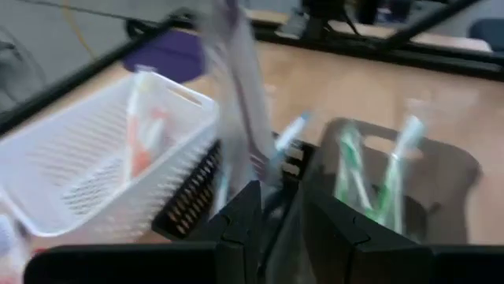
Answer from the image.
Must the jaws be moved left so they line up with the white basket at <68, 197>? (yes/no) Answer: yes
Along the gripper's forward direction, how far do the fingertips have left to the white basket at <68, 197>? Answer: The fingertips would draw level with the white basket at <68, 197> after a forward move of 16.2 cm.
